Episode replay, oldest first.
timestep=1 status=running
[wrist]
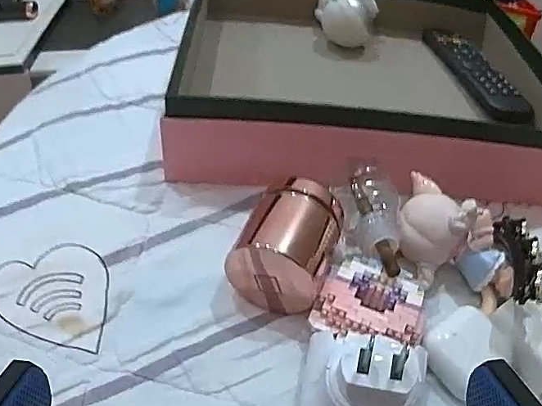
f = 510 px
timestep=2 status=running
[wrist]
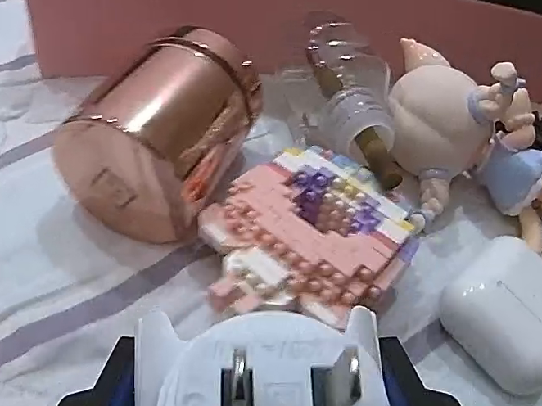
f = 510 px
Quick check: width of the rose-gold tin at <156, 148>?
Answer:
The physical width of the rose-gold tin at <156, 148> comes out to 4.2cm.
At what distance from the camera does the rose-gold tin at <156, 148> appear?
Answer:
The rose-gold tin at <156, 148> appears at a camera distance of 12.0cm.
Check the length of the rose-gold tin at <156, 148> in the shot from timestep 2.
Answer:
A ruler laid along the rose-gold tin at <156, 148> in the shot from timestep 2 would read about 6.6cm.
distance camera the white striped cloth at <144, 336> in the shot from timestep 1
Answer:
The depth of the white striped cloth at <144, 336> in the shot from timestep 1 is 22.9cm.
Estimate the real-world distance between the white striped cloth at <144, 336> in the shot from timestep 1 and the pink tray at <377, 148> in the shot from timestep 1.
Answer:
The white striped cloth at <144, 336> in the shot from timestep 1 and the pink tray at <377, 148> in the shot from timestep 1 sit about 16.3cm from each other.
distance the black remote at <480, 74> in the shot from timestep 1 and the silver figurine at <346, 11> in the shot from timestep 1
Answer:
As the crow flies, the black remote at <480, 74> in the shot from timestep 1 to the silver figurine at <346, 11> in the shot from timestep 1 is 12.5cm.
